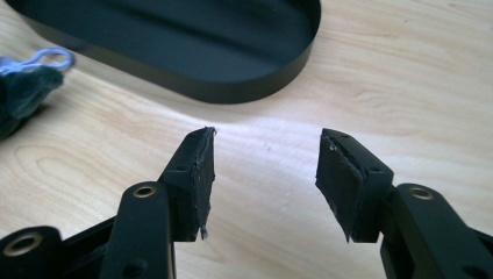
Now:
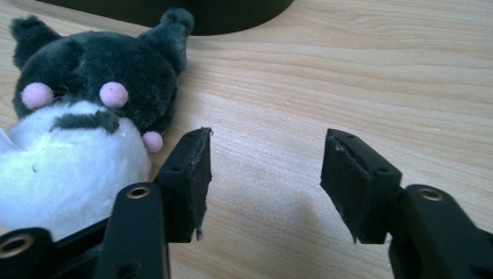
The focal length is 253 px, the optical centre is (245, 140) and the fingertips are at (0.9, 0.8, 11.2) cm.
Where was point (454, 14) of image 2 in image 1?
[452, 96]
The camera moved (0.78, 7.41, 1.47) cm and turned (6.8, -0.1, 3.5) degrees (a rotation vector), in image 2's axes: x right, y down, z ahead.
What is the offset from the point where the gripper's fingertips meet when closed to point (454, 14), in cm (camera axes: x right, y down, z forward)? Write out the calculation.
Same point in image 1: (452, 96)
Lens distortion: small
Corrected for the turn = (452, 96) rotated by (-6.8, 0.1, -3.5) degrees = (447, 114)
Shift in y = 114 - 14 = 100 px
Pixels from centre = 114 - 140 = -26 px
Depth = (focal length × move down - pixels from centre × move ahead) / shift = (253 × 7.41 - (-26) × 1.47) / 100 = (1874.73 - (-38.22)) / 100 = 1912.95 / 100 = 19.1 cm
Right of the camera ≈ 15.9 cm
Down from the camera ≈ -9.6 cm
Offset = (right, down, depth) - fingertips = (15.9, -9.6, 19.1) - (0.9, 0.8, 11.2) = (15.0, -10.4, 7.9) cm
Between the fingers? no
